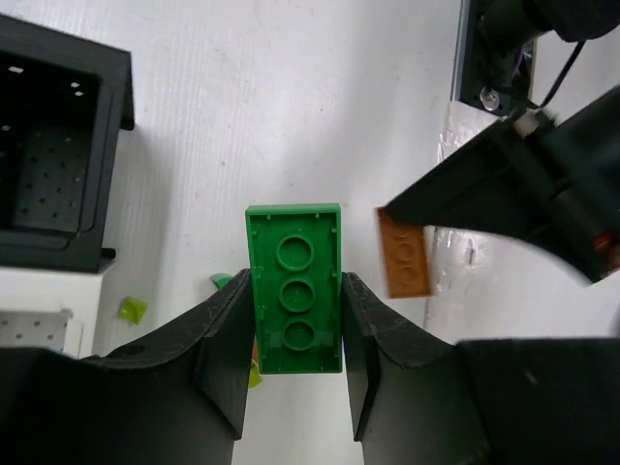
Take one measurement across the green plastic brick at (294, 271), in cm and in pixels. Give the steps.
Physical span ≈ 6.2 cm
Edge pixels: (293, 205), (296, 372)
Apparent span = √((296 - 293)² + (372 - 205)²) = 167 px
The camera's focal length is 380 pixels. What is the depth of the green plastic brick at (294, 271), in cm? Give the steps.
Distance = focal length · physical span / apparent span = 380 · 6.2 / 167 = 14.1 cm
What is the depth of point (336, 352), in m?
0.140
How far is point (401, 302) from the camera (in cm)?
40.4
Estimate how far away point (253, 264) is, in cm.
13.0
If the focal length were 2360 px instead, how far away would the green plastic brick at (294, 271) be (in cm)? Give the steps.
Distance = focal length · physical span / apparent span = 2360 · 6.2 / 167 = 87.6 cm
